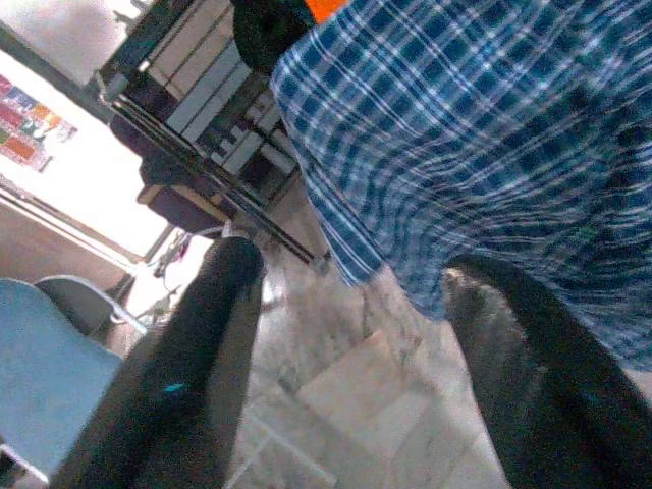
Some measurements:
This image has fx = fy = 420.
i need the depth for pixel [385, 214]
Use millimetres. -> 334 mm
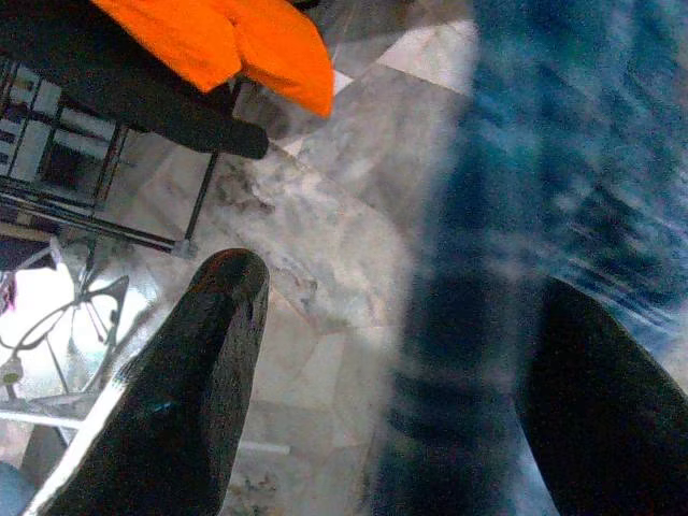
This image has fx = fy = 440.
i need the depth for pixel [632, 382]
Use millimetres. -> 63 mm
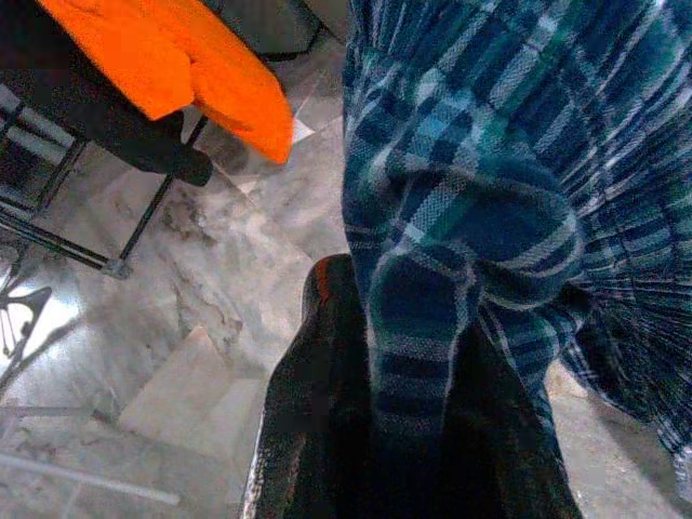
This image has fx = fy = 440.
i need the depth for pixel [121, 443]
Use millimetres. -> 1027 mm
